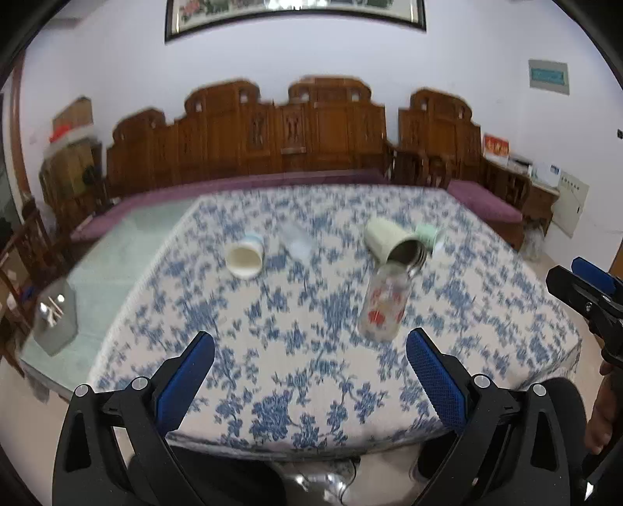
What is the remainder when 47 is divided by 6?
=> Five
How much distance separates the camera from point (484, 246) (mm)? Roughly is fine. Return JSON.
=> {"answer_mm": 531}
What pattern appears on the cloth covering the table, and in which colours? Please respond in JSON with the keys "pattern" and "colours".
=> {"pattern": "floral", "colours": ["blue", "white"]}
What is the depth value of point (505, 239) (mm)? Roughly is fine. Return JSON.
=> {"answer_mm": 1056}
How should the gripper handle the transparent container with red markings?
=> It should close gently around the container's body and lift it slowly, so that it neither slips nor is crushed.
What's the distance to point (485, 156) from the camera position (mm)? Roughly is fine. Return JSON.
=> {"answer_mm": 1328}
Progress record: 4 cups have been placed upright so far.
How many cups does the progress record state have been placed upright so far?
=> The progress record states that 4 cups have been placed upright so far.
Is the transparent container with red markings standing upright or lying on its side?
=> Lying on its side
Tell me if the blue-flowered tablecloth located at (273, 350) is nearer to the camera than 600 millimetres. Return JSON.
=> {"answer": true}
